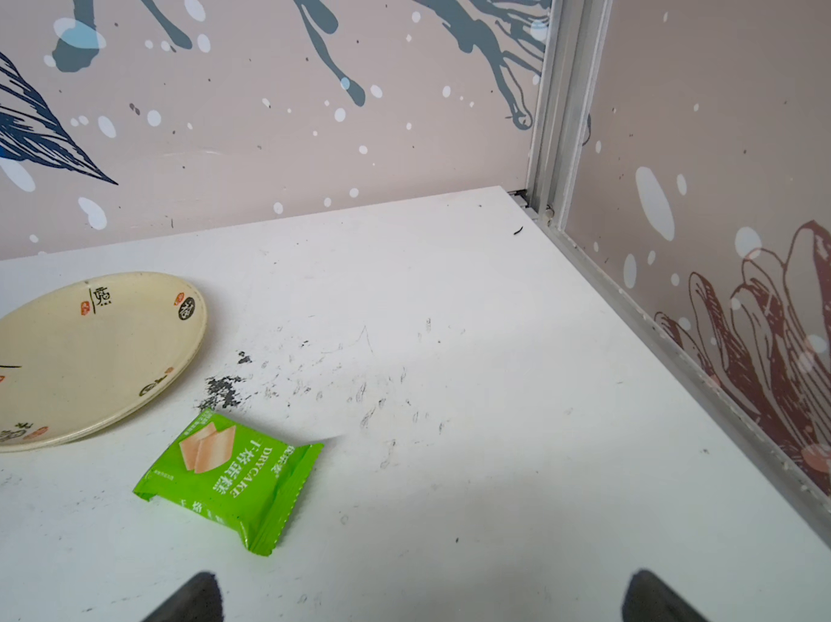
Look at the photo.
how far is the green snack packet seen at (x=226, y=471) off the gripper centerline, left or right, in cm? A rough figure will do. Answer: Left 9 cm.
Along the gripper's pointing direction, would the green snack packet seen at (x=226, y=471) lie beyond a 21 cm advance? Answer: Nope.
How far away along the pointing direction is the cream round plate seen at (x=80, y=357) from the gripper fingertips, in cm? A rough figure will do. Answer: About 19 cm.
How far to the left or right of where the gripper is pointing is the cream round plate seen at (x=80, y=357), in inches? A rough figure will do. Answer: Left 9 in.
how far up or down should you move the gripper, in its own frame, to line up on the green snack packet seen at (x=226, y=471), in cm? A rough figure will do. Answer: Down 5 cm.
